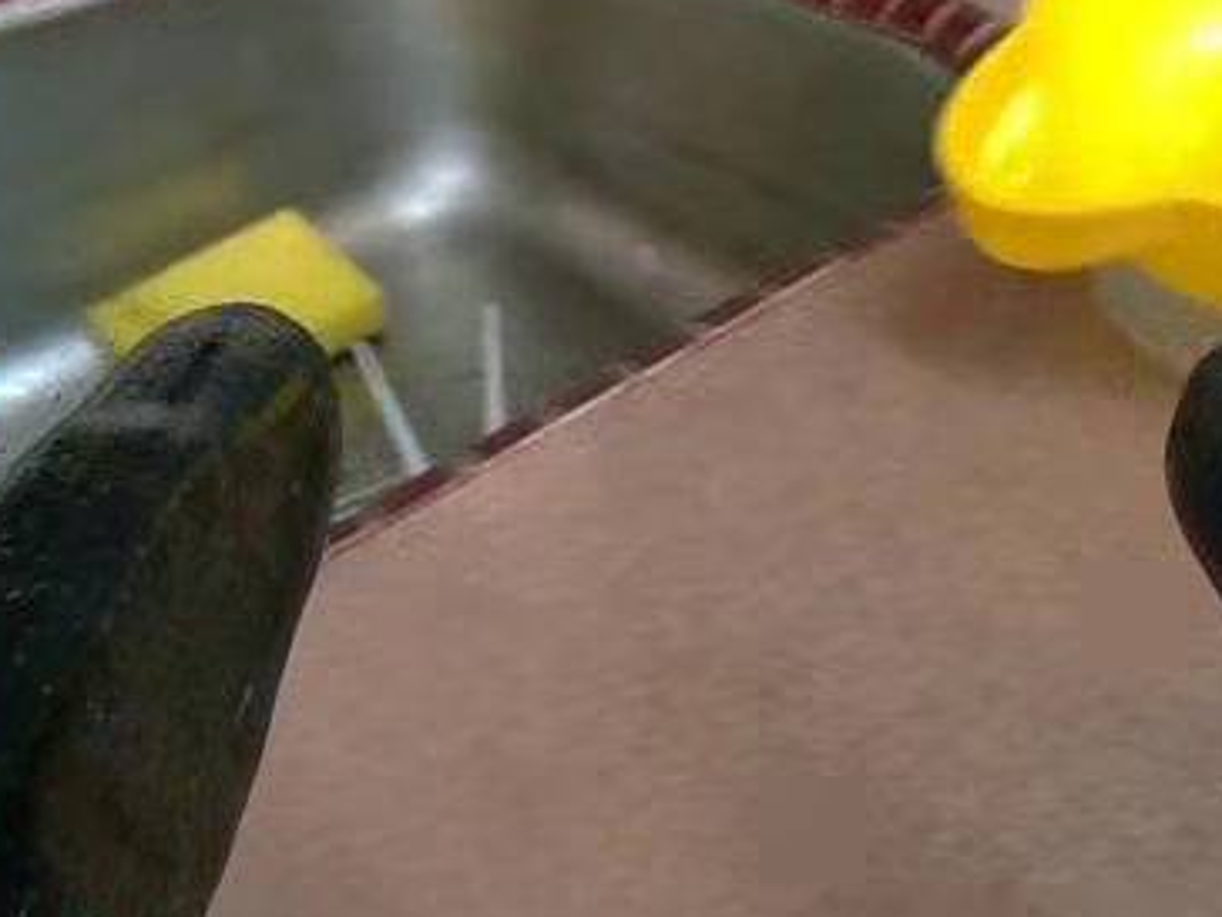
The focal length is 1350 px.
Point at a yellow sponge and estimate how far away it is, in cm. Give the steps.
Position in the image: (283, 267)
Edges: (143, 281), (374, 284)
Apparent size = sqrt((374 - 143)**2 + (284 - 281)**2) = 231 px
True size ~ 9.2 cm
Depth = focal length * true size / apparent size = 1350 * 9.2 / 231 = 53.8 cm
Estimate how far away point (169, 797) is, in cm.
7.2
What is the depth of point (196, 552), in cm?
7.5
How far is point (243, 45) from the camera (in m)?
0.53
